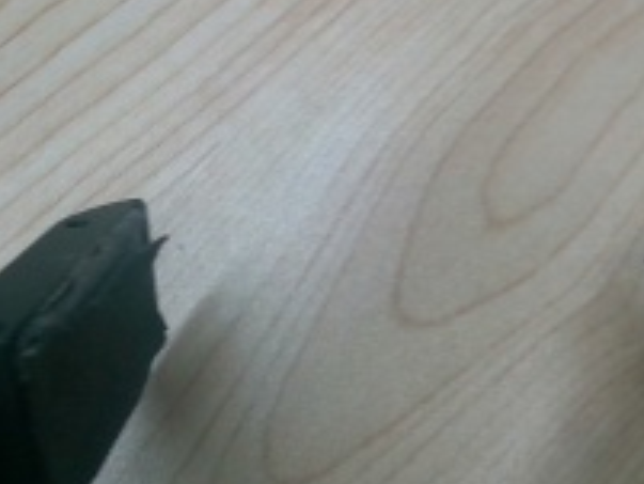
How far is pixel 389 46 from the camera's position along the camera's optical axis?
0.411ft

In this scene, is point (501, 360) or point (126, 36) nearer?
point (501, 360)

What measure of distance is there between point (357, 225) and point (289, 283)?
0.01m

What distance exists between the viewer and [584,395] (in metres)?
0.10

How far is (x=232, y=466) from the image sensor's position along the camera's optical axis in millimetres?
99

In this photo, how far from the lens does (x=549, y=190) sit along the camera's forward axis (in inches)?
4.35

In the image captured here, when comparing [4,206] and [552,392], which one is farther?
[4,206]

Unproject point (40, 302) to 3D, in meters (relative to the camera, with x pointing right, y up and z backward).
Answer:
(-0.027, -0.006, -0.069)

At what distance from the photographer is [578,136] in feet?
0.37

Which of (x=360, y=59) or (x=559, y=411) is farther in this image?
(x=360, y=59)

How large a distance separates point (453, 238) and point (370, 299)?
1.6 centimetres

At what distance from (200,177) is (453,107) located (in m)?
0.04

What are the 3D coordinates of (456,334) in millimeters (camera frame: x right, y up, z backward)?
(20, -14, -103)

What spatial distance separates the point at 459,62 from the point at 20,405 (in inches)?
3.57

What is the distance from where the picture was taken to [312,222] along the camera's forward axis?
0.370 feet

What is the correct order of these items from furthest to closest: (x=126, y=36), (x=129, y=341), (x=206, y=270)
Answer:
1. (x=126, y=36)
2. (x=206, y=270)
3. (x=129, y=341)

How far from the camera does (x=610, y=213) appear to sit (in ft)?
0.35

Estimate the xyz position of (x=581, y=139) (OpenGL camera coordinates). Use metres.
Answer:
(0.043, 0.017, -0.114)

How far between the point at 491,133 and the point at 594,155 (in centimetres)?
1.7

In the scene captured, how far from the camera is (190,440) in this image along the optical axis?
10.1 centimetres

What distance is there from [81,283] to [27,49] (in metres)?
0.08

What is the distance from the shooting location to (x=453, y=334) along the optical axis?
103 millimetres

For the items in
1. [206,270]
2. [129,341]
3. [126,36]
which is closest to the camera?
[129,341]
